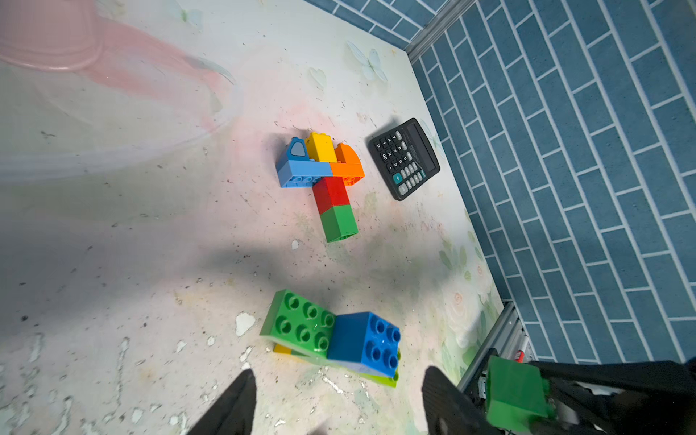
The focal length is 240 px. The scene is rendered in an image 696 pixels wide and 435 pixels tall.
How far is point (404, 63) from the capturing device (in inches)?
25.51

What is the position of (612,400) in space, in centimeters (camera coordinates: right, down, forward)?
(18.2, 10.3, 16.2)

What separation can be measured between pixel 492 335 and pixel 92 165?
701 millimetres

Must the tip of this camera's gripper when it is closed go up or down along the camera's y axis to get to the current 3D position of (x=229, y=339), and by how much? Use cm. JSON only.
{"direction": "down", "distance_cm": 4.3}

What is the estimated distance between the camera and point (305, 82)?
388 millimetres

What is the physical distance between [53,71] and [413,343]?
1.605 feet

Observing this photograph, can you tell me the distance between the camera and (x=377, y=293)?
363mm

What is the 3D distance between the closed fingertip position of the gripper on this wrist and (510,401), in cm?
14.0

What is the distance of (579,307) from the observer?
1.879 ft

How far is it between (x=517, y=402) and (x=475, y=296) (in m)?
0.44

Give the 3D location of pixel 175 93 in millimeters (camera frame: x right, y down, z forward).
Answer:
(-175, -139, 258)

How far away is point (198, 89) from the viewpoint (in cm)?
27.5

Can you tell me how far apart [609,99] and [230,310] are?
0.75 m

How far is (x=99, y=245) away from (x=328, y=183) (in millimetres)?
226

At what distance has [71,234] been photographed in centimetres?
18.4

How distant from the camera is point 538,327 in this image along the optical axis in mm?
640

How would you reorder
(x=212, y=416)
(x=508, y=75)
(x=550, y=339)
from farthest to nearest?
1. (x=550, y=339)
2. (x=508, y=75)
3. (x=212, y=416)

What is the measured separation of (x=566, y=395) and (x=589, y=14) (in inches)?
26.69

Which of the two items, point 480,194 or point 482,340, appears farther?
point 480,194

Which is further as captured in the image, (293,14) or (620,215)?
(620,215)

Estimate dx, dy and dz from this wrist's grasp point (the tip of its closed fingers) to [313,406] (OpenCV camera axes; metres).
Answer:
(-0.028, 0.123, 0.165)

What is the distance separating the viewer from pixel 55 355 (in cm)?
16.4

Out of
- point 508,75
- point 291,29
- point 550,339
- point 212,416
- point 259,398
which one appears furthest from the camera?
point 550,339

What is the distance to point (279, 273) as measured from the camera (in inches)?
10.91

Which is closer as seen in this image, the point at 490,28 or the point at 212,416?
the point at 212,416

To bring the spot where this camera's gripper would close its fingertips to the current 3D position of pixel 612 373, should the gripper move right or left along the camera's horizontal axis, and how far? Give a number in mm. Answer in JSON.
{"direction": "right", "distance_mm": 181}

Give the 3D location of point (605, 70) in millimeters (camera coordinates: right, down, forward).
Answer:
(519, -299, 477)
